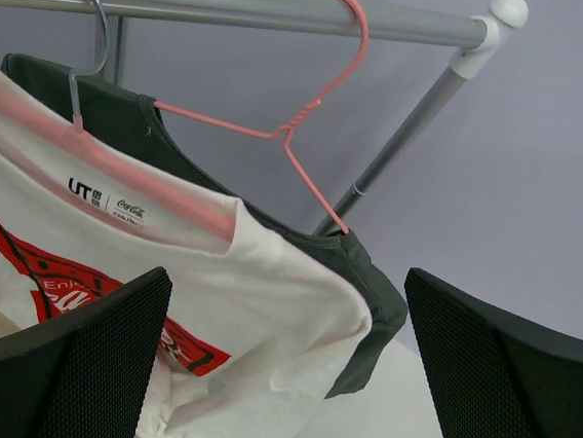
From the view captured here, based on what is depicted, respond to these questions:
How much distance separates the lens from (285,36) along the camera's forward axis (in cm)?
47.9

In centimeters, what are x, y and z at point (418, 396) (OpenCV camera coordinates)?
(22.4, 31.3, 69.4)

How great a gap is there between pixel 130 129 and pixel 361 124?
0.294m

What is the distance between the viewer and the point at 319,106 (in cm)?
51.5

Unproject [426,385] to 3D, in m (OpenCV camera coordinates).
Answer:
(0.245, 0.301, 0.715)

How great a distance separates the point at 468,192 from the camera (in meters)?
0.503

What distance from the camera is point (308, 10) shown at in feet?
0.639

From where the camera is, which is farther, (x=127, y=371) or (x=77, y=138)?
(x=77, y=138)

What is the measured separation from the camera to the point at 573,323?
0.554m

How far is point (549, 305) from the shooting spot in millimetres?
554

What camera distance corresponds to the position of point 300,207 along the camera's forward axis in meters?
0.642

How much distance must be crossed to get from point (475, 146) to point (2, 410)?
492 millimetres

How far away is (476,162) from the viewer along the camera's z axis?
0.476 meters

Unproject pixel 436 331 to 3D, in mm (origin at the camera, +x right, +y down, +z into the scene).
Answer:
(44, 34, 120)

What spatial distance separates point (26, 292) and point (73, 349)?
1.457ft

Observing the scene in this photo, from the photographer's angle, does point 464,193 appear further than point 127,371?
Yes

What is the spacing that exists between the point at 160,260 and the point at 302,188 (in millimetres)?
398

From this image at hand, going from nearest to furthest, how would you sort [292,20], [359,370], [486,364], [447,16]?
[486,364] → [292,20] → [447,16] → [359,370]

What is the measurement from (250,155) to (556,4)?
408 millimetres

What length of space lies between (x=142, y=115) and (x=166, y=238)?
11.9 cm

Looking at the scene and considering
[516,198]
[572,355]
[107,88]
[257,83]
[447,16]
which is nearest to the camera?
[572,355]

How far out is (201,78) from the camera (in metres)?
0.566
